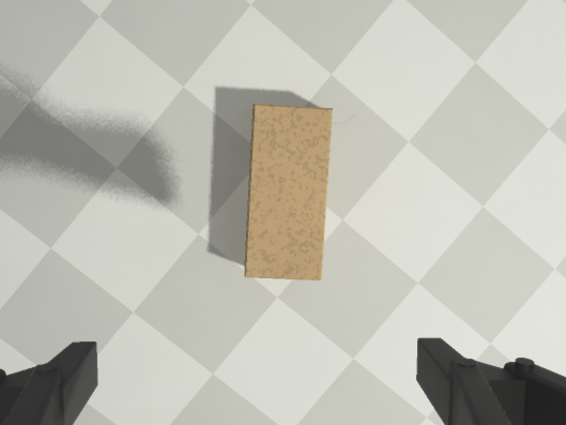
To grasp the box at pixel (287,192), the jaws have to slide right.
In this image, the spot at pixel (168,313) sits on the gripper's left.
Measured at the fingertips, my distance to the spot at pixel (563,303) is 19.0 centimeters.
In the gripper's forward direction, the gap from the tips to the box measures 8.7 centimeters.
